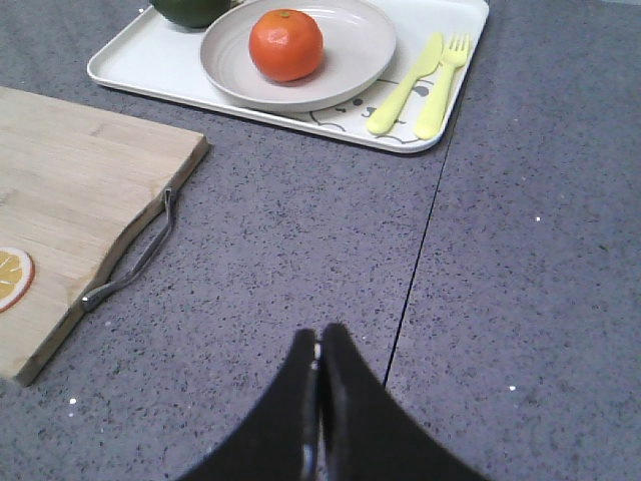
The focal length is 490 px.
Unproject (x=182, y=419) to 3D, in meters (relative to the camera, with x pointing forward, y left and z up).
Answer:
(0.302, 0.082, -0.116)

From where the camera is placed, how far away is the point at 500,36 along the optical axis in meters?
0.540

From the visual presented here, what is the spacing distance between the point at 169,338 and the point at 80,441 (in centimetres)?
7.7

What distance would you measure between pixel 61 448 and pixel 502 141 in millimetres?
403

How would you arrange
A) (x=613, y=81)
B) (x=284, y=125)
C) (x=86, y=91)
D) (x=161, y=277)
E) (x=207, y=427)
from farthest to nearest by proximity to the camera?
(x=86, y=91) > (x=613, y=81) > (x=284, y=125) > (x=161, y=277) > (x=207, y=427)

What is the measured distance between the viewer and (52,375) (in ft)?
1.063

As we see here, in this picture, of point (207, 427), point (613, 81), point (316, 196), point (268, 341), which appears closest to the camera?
point (207, 427)

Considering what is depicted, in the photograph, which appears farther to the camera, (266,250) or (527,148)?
(527,148)

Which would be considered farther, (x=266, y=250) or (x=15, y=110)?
(x=15, y=110)

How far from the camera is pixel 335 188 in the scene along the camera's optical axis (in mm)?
413

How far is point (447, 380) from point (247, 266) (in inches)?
6.32

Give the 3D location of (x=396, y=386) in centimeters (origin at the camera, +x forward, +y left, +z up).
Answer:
(30.7, -4.9, -9.8)

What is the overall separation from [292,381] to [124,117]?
1.418 ft

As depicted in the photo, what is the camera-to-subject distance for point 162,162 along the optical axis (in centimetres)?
41.9

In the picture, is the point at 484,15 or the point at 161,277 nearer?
the point at 161,277

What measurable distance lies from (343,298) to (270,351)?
6.2cm

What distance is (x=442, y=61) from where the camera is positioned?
50.1 centimetres

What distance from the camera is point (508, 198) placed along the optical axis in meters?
0.397

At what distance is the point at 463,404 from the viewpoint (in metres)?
0.298

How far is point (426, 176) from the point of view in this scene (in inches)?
16.39

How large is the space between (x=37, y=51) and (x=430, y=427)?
0.573 metres

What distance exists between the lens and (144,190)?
1.313 feet

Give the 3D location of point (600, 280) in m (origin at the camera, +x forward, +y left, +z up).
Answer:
(0.346, -0.197, -0.036)
